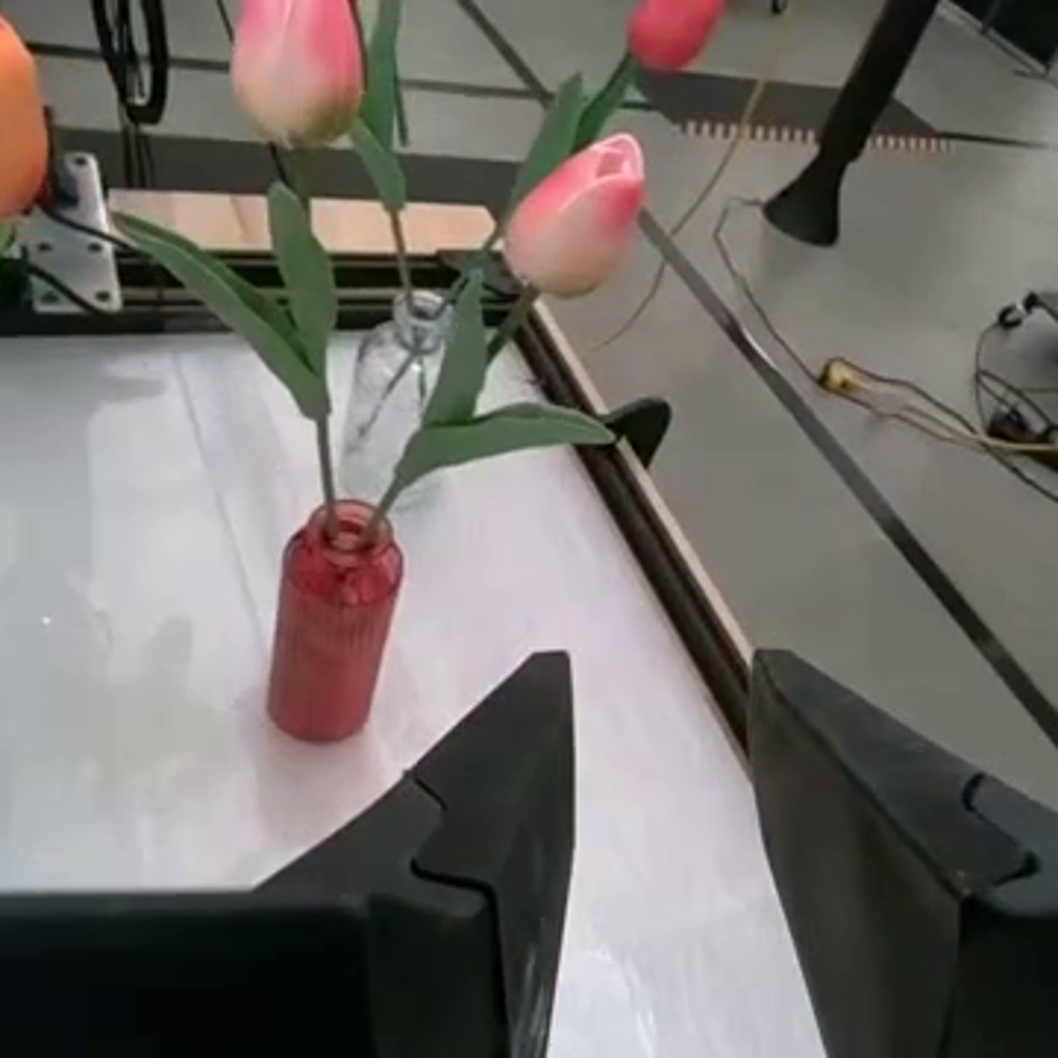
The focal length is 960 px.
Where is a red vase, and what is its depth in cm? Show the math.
Location: (333, 621)
Edge pixels: (279, 615), (390, 627)
Apparent span = sqrt((390 - 279)^2 + (627 - 615)^2) = 112 px
Physical span: about 4.8 cm
Depth = focal length * physical span / apparent span = 960 * 4.8 / 112 = 41.1 cm
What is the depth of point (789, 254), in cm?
296.3
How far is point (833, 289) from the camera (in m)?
2.882
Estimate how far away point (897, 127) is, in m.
4.054
